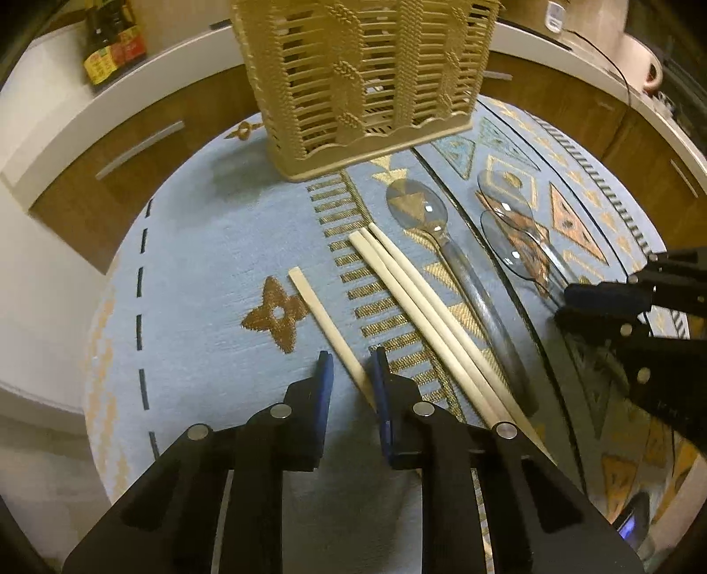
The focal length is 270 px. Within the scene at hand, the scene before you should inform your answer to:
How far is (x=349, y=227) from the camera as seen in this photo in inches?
6.42

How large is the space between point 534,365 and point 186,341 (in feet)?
0.656

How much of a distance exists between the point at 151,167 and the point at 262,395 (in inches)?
12.78

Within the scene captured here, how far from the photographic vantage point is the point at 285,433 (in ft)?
0.229

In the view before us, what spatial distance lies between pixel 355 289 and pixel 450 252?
0.060m

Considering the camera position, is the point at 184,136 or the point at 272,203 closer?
the point at 272,203

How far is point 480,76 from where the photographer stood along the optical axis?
15.4 centimetres

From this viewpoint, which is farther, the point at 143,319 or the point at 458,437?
the point at 143,319

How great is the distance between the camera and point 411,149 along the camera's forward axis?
193 mm

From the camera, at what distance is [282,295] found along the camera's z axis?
14.7 centimetres

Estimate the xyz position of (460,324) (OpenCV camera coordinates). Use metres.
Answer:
(0.056, 0.017, 0.135)

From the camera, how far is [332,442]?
0.114 meters

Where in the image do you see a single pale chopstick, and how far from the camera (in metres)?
[322,318], 0.140 metres

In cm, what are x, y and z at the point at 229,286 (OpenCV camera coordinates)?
(-7.4, -0.4, 15.2)

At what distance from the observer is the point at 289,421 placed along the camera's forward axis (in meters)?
0.074

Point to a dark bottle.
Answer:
(116, 39)

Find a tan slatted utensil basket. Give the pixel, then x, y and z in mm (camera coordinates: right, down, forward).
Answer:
(366, 84), at (8, -129, 131)

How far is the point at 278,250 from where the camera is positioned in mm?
159

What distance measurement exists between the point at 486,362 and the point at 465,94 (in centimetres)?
21.0

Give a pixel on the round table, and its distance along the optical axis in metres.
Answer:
(199, 265), 0.159 metres

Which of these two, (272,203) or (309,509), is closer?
(309,509)
